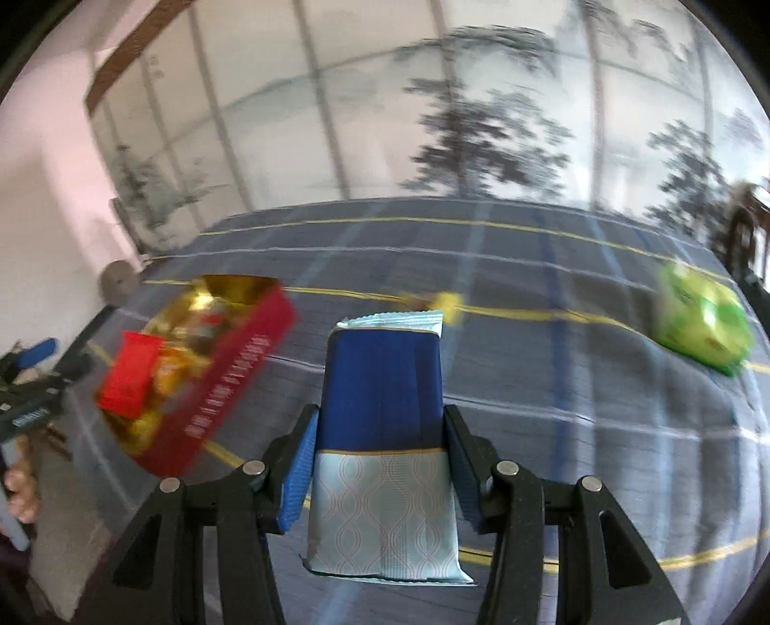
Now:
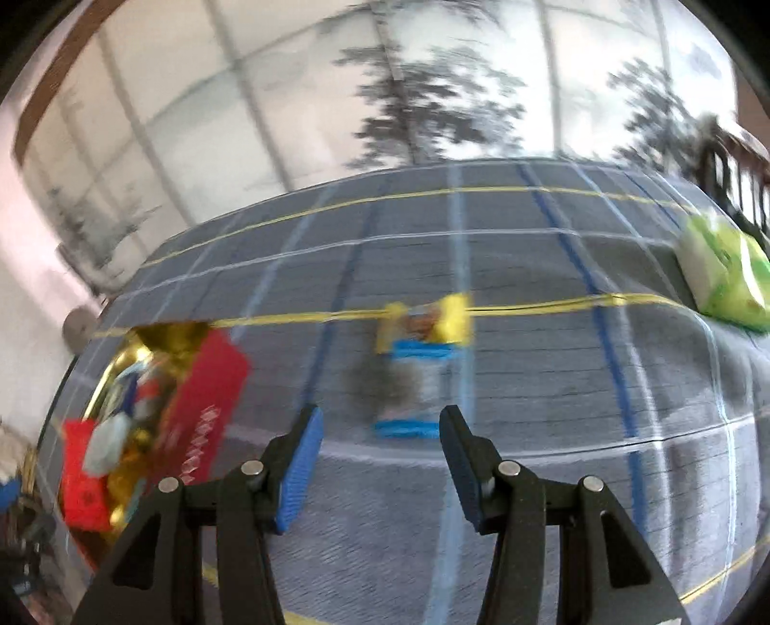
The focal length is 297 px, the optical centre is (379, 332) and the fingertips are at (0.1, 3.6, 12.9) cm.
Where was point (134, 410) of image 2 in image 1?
[193, 333]
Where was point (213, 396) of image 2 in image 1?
[263, 333]
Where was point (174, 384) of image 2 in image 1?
[228, 323]
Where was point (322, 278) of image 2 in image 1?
[360, 269]
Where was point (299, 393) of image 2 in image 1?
[328, 340]
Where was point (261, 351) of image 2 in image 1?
[305, 310]
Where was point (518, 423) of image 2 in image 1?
[472, 379]
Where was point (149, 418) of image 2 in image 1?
[207, 339]
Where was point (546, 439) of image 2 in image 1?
[489, 393]
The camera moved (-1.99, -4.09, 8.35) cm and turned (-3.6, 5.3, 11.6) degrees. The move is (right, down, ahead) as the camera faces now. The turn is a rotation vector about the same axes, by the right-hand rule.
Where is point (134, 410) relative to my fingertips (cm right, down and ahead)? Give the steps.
In image 1: (193, 333)
Lens distortion: too large to triangulate
Depth by eye ≈ 18.2 cm
Right of the camera ≈ -21.1 cm
Down from the camera ≈ 6.8 cm
From the fingertips = (right, down, depth) - fingertips = (-21.1, 6.8, 18.2) - (0.1, 3.6, 12.9) = (-21.2, 3.2, 5.3) cm
Between the fingers? no
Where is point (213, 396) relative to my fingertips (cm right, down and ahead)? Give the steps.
In image 1: (263, 333)
Lens distortion: too large to triangulate
Depth by eye ≈ 18.6 cm
Right of the camera ≈ -11.9 cm
Down from the camera ≈ 4.7 cm
From the fingertips = (right, down, depth) - fingertips = (-11.9, 4.7, 18.6) - (0.1, 3.6, 12.9) = (-12.0, 1.1, 5.7) cm
Between the fingers? no
